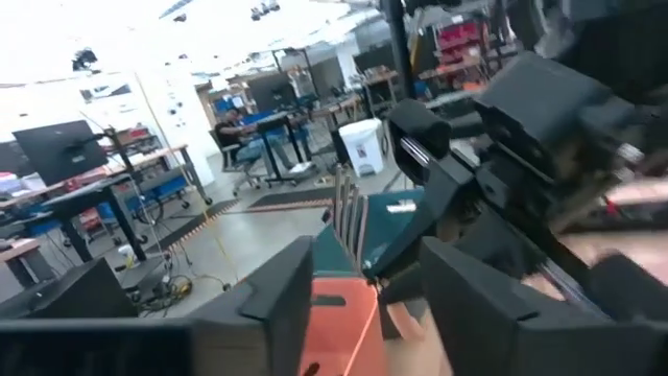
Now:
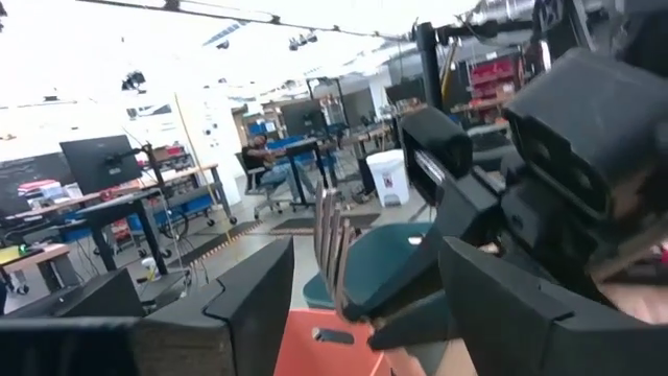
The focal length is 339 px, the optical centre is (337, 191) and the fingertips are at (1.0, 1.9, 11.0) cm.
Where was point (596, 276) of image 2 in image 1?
[553, 229]
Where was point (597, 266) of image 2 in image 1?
[552, 221]
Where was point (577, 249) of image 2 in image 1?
[536, 208]
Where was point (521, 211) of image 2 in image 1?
[492, 181]
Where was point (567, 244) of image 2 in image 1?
[529, 205]
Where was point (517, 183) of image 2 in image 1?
[488, 159]
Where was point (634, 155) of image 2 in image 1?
[566, 131]
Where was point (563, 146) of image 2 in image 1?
[519, 128]
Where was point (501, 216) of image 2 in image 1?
[477, 187]
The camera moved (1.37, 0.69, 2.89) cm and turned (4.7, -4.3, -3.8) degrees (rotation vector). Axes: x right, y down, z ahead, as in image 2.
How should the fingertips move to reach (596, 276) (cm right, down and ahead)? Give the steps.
In image 1: (553, 229)
Lens distortion: small
Without the rotation = (553, 229) rotated by (-4.7, 4.3, 3.8) degrees = (590, 276)
Shift in x = 590 − 596 = -6 px, too small to triangulate
Estimated depth ≈ 15.1 cm
Right of the camera ≈ 11.7 cm
Down from the camera ≈ 3.8 cm
Offset = (right, down, depth) − fingertips = (11.7, 3.8, 15.1) − (1.0, 1.9, 11.0) = (10.7, 1.9, 4.1) cm
Between the fingers? no
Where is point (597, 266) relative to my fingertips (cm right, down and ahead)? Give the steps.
In image 1: (552, 221)
Lens distortion: small
Without the rotation = (552, 221) rotated by (-4.7, 4.3, 3.8) degrees = (589, 268)
Shift in x = 589 − 597 = -8 px, too small to triangulate
Estimated depth ≈ 14.8 cm
Right of the camera ≈ 11.5 cm
Down from the camera ≈ 3.4 cm
Offset = (right, down, depth) − fingertips = (11.5, 3.4, 14.8) − (1.0, 1.9, 11.0) = (10.5, 1.5, 3.8) cm
Between the fingers? no
